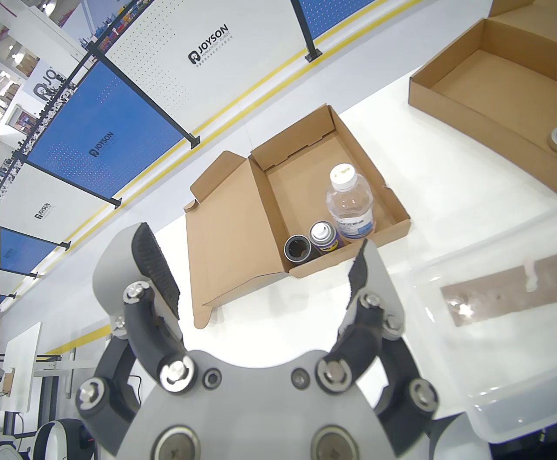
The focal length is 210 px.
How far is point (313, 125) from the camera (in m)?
0.48
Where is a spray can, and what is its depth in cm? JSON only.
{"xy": [323, 235], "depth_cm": 32.2}
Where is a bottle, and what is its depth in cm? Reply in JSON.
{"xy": [349, 195], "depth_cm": 26.9}
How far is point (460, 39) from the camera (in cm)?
37.5
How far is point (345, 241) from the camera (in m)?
0.39
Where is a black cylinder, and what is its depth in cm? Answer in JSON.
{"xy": [298, 248], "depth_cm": 37.8}
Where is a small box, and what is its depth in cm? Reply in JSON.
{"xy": [263, 198], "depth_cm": 46.6}
